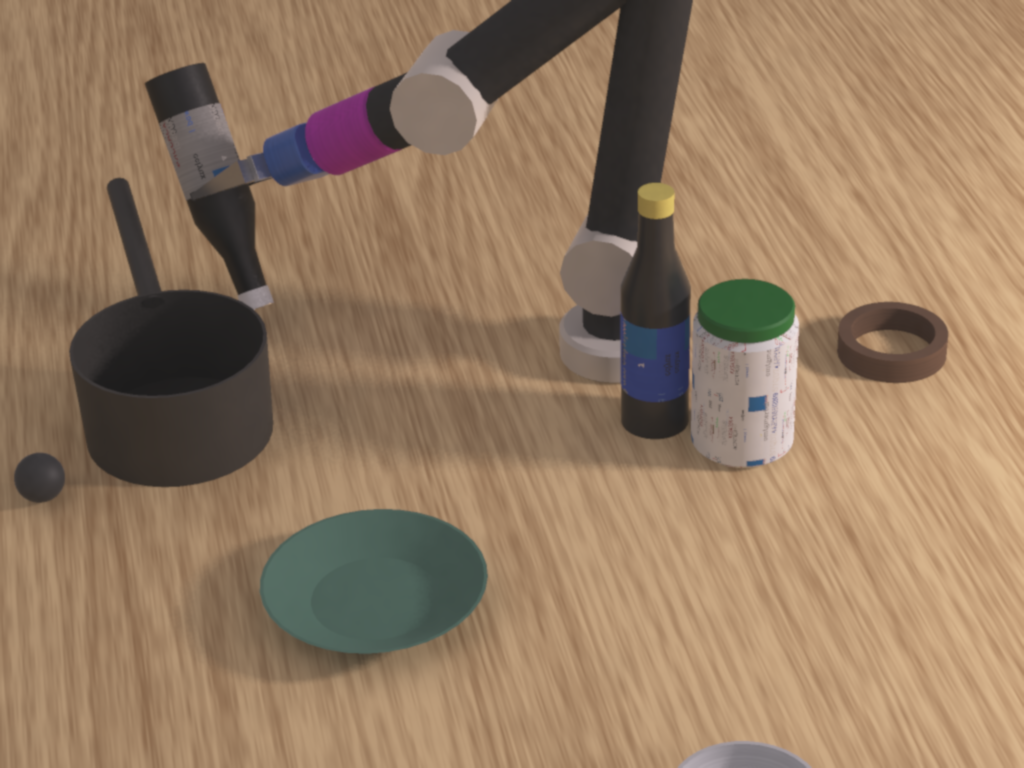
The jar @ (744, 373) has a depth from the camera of 2.0 meters.
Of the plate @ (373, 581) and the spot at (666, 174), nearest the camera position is the plate @ (373, 581).
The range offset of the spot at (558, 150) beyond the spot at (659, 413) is 0.5 meters.
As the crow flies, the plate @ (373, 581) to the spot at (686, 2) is 0.5 meters.
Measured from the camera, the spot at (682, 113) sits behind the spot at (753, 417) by 0.6 meters.
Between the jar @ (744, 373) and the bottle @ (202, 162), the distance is 0.6 meters.
